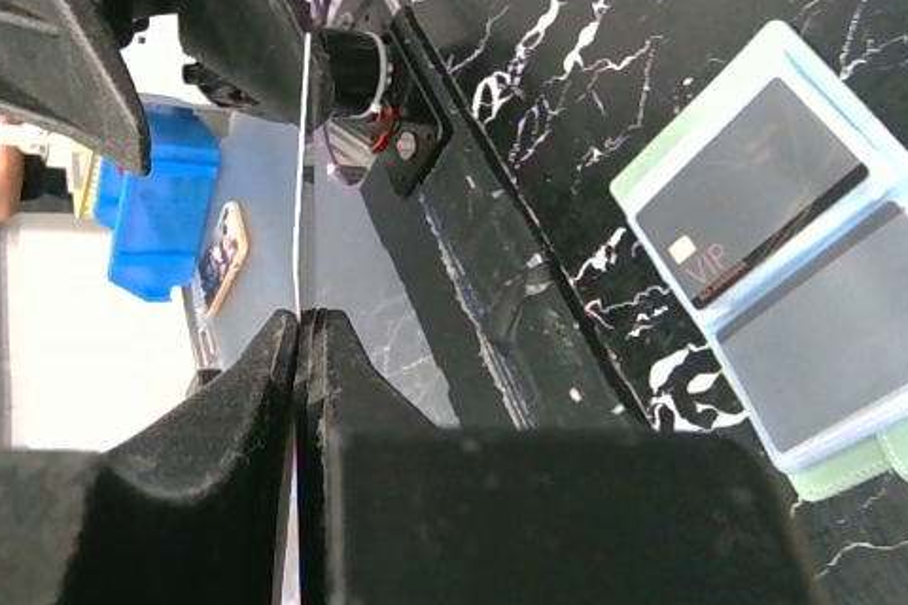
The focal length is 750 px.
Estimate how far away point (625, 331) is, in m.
0.358
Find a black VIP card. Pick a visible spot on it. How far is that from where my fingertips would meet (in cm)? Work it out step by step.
Where the fingertips would meet: pixel (303, 317), depth ~ 14.9 cm
Black VIP card: pixel (772, 169), depth ~ 28.6 cm
Ahead = object depth - fingertip depth = 28.6 - 14.9 = 13.7 cm
Right of the fingertips ~ 17.4 cm
Down from the fingertips ~ -4.2 cm
Straight-line distance = sqrt(ahead**2 + right**2 + down**2) = sqrt(13.7**2 + 17.4**2 + (-4.2)**2) = 22.5 cm
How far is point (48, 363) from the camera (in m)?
2.381
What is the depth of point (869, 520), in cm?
26.0
